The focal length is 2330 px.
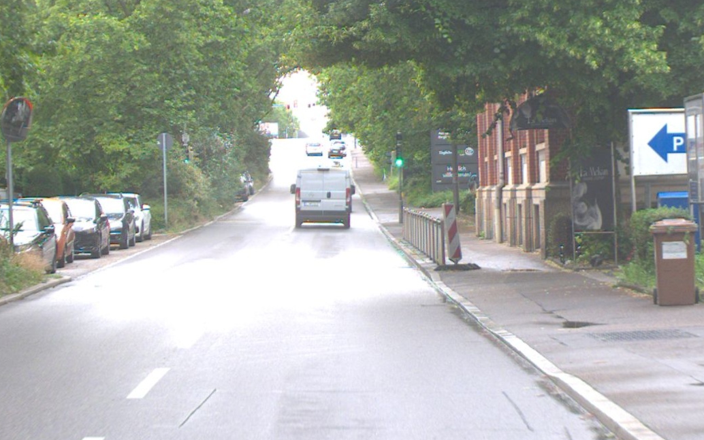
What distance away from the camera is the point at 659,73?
123 feet

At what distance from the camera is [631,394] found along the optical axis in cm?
1703

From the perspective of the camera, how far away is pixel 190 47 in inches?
3035

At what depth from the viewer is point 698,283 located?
95.5 ft

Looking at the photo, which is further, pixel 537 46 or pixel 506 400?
pixel 537 46

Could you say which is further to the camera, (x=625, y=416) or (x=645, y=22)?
(x=645, y=22)

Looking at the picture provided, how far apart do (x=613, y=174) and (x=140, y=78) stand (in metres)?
35.6

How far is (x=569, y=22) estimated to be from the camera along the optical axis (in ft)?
125

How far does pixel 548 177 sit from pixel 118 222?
34.1 ft

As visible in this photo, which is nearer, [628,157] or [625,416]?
[625,416]

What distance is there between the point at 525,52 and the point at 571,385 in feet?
69.1

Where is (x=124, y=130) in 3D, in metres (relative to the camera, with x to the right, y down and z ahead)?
(-7.43, -2.91, 76.22)

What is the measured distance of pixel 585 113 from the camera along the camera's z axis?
42.1 metres

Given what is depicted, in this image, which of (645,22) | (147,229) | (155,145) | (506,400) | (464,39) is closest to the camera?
(506,400)

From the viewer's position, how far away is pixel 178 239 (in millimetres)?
65513

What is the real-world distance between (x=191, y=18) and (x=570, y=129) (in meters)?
31.3

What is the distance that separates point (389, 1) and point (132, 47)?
1359 inches

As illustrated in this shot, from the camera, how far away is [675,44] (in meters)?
37.4

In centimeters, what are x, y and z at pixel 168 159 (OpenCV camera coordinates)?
(-598, -195, 7598)

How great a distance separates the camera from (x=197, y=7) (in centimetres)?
7535

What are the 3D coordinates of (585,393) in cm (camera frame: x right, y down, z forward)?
(179, 132, 1788)

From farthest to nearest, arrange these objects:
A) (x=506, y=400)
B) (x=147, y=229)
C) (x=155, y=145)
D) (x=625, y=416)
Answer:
(x=155, y=145) → (x=147, y=229) → (x=506, y=400) → (x=625, y=416)

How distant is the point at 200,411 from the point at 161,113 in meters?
61.4
